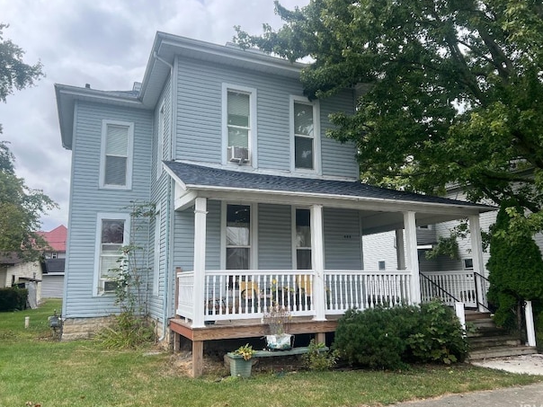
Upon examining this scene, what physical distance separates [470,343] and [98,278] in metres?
9.39

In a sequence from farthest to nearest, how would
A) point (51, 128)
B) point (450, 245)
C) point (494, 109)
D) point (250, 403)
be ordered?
1. point (51, 128)
2. point (450, 245)
3. point (494, 109)
4. point (250, 403)

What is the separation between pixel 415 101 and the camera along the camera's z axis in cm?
1067

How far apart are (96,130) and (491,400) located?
11295mm

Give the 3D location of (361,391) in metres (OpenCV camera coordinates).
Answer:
(1.26, 2.61, 5.65)

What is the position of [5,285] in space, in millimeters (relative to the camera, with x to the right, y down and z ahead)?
(-18185, 5598, 27908)

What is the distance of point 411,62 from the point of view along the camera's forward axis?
10.5 metres

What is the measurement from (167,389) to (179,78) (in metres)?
6.85

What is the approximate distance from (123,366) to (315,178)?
20.6 ft

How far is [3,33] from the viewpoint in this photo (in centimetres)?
2344

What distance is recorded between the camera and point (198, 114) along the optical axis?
32.2ft

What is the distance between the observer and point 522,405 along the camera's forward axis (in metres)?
5.11

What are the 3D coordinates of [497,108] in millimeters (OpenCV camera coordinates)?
(4743, -2000, 8516)

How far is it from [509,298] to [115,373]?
8.11 meters

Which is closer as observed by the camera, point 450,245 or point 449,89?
point 449,89

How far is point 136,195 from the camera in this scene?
12.0 m

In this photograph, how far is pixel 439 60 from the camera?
1034 centimetres

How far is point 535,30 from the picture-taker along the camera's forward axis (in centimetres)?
770

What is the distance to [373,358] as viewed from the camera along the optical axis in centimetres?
689

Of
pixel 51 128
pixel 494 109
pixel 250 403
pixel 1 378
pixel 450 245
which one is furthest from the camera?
pixel 51 128

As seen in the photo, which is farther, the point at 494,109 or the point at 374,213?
the point at 374,213

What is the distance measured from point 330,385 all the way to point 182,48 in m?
7.76

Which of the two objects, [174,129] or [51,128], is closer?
[174,129]
